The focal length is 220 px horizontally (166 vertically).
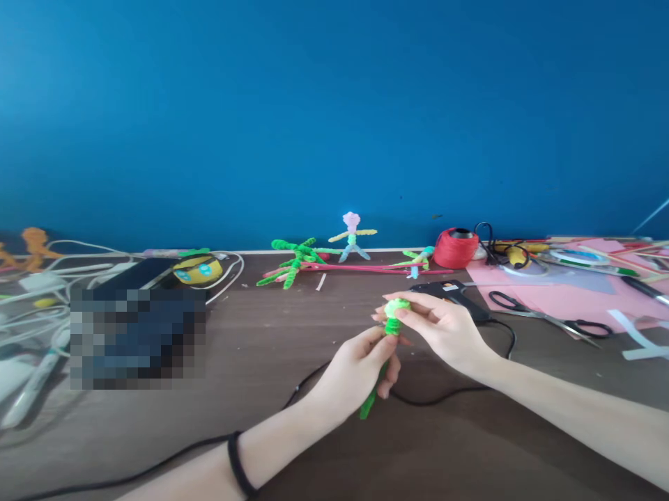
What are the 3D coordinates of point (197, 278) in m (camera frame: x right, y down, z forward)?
(-0.222, 0.062, 0.397)

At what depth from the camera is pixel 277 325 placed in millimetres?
325

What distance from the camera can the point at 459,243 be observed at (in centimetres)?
36.7

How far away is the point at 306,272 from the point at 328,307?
11.1cm

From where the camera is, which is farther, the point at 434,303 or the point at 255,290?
the point at 255,290

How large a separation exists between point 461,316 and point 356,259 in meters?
0.28

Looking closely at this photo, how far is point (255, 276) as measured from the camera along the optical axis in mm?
435

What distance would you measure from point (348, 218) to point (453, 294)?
25.0 centimetres

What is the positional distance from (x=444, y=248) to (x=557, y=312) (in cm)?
20.8

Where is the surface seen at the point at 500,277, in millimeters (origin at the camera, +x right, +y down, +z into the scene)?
(303, 67, 371)

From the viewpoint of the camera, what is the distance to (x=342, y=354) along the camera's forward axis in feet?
0.72

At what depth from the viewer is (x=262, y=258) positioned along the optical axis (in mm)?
493

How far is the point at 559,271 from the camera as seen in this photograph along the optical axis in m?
0.37

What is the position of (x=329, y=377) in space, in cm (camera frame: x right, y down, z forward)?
(-0.4, 15.6, 20.5)

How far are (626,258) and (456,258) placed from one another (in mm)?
347

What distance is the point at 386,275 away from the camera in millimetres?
407

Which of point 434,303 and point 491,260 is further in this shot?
point 491,260

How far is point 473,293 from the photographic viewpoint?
349mm

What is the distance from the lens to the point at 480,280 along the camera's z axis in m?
0.37

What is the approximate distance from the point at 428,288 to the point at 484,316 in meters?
0.09
